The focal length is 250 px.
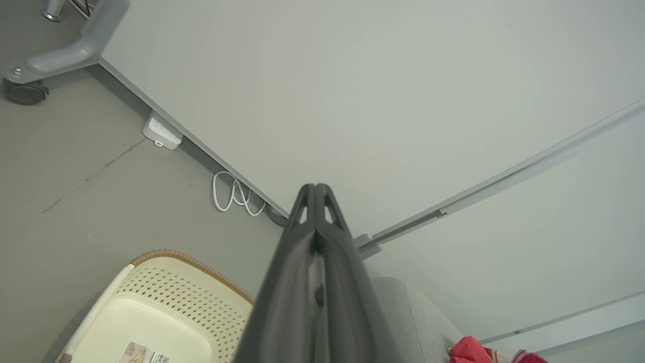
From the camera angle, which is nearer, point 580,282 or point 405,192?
point 405,192

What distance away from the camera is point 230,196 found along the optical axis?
78.1cm

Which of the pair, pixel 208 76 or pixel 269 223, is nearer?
pixel 208 76

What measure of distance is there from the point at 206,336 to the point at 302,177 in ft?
1.478

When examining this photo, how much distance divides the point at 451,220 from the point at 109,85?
1.117 meters

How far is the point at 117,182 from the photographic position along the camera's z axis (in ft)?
1.740

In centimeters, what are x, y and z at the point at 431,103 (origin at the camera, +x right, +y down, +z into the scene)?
(27.8, -17.9, 61.9)

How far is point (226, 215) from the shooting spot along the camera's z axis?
2.396 feet

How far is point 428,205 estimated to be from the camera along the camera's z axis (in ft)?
2.679

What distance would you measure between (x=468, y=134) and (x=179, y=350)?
0.827m

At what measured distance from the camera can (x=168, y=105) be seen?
0.633 metres

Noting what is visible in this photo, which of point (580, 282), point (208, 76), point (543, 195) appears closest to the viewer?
point (208, 76)

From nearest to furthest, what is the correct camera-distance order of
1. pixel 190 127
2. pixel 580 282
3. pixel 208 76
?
1. pixel 208 76
2. pixel 190 127
3. pixel 580 282

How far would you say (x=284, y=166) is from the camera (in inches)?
28.89

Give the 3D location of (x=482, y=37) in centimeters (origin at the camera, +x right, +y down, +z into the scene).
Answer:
(35.7, -30.2, 53.1)

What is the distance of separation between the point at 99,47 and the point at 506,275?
1.576 metres

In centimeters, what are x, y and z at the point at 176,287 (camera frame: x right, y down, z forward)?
(-26.3, 20.7, 44.2)

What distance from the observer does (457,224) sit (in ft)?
2.849

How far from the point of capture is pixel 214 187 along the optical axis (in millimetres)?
747

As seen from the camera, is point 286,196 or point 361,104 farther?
point 286,196

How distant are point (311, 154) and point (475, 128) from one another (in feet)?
1.473

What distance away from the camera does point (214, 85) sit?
60.2 centimetres

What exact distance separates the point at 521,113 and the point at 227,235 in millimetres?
858
